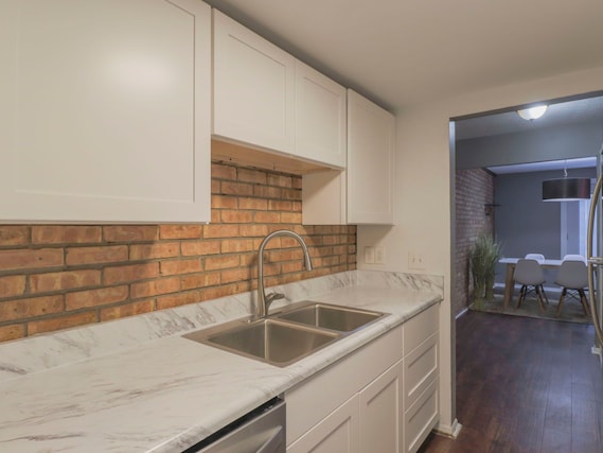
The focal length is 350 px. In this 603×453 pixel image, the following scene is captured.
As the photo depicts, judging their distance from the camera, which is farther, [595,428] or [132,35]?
[595,428]

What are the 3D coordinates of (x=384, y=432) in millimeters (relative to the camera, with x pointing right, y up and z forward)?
(369, -914, 1558)

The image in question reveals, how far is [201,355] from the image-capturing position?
118 cm

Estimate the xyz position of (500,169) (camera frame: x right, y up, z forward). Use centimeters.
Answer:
(378, 108, 660)

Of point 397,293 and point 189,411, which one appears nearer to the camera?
point 189,411

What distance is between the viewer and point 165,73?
1.04 m

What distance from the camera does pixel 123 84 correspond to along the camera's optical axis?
948 millimetres

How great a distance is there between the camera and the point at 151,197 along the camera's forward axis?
3.32ft

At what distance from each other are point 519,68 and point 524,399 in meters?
2.32

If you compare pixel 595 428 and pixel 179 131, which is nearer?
pixel 179 131

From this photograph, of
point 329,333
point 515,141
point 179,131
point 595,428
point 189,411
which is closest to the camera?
point 189,411

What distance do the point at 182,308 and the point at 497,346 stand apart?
3.61 metres

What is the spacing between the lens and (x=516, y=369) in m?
3.15

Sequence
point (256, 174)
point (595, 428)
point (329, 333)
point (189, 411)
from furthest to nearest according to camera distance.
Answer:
point (595, 428) → point (256, 174) → point (329, 333) → point (189, 411)

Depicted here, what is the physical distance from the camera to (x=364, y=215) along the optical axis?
203 cm

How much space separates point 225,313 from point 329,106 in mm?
1108

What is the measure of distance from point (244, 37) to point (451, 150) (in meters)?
1.54

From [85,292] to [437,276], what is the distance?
75.3 inches

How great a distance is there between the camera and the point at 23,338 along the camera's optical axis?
103cm

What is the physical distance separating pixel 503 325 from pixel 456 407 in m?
2.56

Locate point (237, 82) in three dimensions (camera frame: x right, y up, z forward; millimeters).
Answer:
(-228, 519, 1268)

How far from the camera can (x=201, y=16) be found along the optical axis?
1142mm

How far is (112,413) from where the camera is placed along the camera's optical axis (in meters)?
0.83
